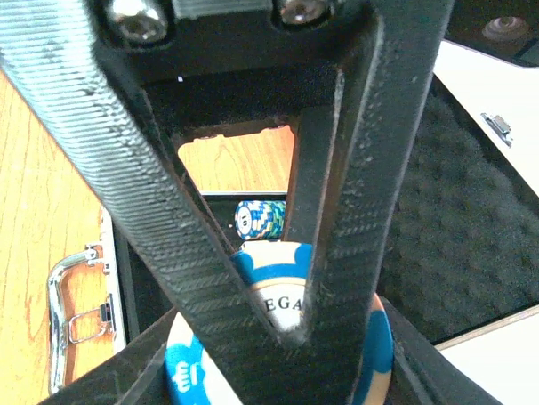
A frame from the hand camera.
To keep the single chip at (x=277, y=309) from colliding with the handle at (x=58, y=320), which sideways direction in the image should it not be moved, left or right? left
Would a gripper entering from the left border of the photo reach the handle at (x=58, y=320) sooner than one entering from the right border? yes
